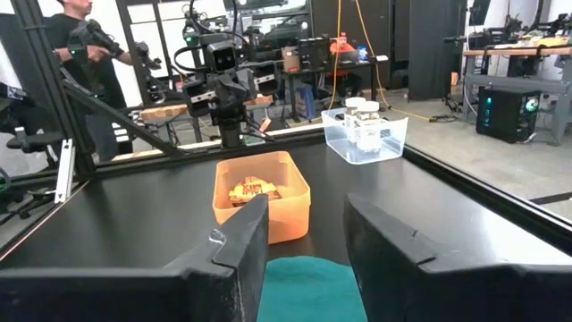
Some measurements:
Only counting the approach direction, the orange tray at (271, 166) is forward of the fingertip plane by 40.0 cm.
I need to move sideways to line up with the orange tray, and the move is 3.6 cm left.
